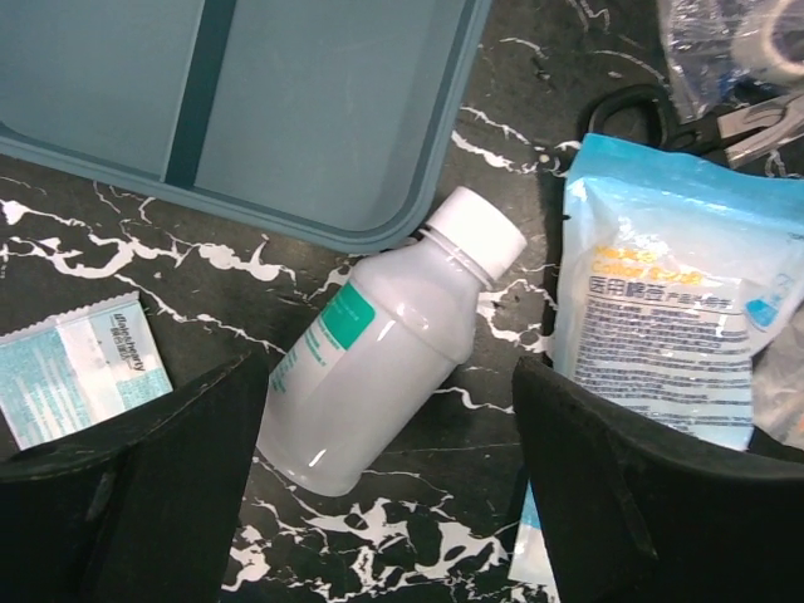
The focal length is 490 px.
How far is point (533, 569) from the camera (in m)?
0.19
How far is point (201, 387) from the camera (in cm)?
11.3
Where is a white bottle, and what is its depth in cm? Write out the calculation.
Pixel: (390, 339)
Edge pixels: (274, 465), (500, 211)
Apparent size = √((500 − 274)² + (465 − 211)²) = 340 px
Physical size ≈ 9.8 cm
Distance from the camera = focal length × physical size / apparent size = 490 × 9.8 / 340 = 14.1 cm
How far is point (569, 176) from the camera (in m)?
0.16
